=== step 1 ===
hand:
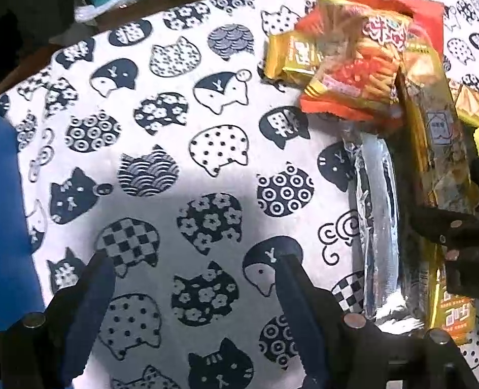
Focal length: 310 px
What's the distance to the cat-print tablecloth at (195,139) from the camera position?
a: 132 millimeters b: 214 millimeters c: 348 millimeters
b
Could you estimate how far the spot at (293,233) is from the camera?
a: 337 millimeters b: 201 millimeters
b
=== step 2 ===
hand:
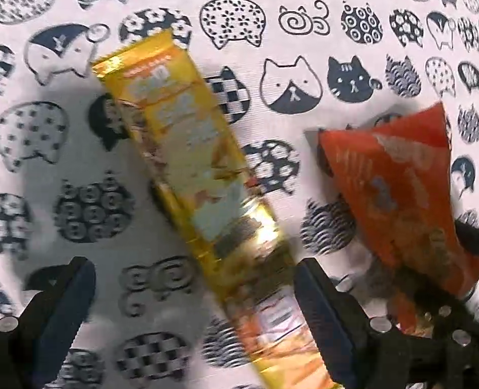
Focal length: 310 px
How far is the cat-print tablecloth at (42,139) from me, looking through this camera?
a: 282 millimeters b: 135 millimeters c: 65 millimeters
b
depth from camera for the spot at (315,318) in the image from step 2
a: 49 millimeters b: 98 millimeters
b
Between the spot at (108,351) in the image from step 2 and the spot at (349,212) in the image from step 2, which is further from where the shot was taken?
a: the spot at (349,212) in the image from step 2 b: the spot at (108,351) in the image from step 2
a
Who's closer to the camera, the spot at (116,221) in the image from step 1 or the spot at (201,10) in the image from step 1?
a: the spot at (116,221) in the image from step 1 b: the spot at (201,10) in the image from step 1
a
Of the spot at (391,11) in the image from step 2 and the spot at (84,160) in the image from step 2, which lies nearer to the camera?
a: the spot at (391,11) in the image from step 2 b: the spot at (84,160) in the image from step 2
b
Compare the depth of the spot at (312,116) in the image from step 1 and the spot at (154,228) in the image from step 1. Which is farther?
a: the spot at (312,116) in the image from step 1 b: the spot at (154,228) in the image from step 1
a
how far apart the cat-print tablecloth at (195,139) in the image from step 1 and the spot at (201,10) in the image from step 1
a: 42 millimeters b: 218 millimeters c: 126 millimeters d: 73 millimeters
c
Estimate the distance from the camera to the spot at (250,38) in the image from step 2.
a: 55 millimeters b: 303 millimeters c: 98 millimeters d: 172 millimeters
d
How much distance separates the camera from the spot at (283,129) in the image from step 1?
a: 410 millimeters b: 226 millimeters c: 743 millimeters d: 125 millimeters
b
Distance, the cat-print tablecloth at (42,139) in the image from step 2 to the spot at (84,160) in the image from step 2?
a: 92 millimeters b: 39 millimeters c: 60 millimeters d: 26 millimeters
d
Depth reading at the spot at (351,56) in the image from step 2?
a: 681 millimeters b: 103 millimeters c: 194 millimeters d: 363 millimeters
c
